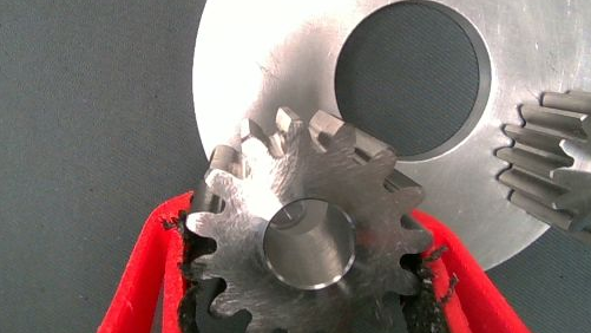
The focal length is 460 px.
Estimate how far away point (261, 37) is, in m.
0.141
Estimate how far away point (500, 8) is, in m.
0.146
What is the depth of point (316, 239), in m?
0.085
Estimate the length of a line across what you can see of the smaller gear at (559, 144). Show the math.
True span ~ 4.1 cm
Edges: (559, 93), (559, 228)
Span in pixels = 228 - 93 = 135 px
